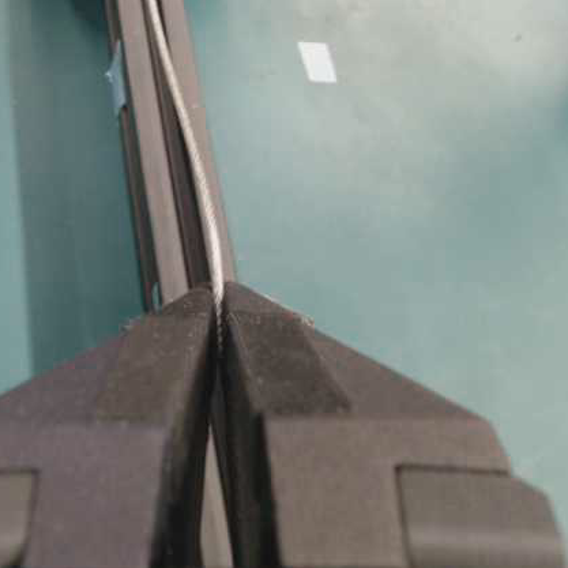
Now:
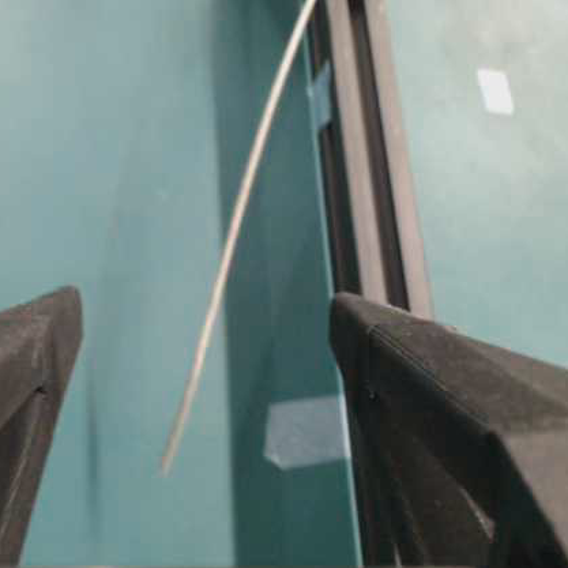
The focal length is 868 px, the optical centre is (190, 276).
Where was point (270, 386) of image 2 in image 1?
hidden
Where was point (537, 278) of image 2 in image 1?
[368, 250]
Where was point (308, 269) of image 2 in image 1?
[120, 262]
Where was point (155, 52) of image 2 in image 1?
out of view
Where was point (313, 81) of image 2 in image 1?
[110, 59]
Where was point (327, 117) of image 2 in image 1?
[123, 96]
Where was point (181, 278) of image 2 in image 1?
out of view
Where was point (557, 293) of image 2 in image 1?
[390, 264]
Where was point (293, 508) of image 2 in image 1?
hidden
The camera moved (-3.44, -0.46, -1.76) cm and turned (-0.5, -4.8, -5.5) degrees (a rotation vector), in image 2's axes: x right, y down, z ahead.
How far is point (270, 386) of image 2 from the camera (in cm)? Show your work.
Same point in image 1: hidden, so can't triangulate
Depth by eye ≈ 24.5 cm
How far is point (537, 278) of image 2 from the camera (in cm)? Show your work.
Same point in image 1: (368, 250)
Lens distortion: small
With the camera's turn undone = (368, 250) rotated by (0.5, 4.8, 5.5) degrees = (447, 263)
Shift in x = 447 - 537 = -90 px
Pixels from centre = 447 - 190 = 257 px
Depth = (focal length · move right - pixels from centre · move ahead) / shift = (868 · (-3.44) - 257 · (-1.76)) / (-90) = (-2985.92 - (-452.32)) / (-90) = -2533.6 / (-90) = 28.2 cm
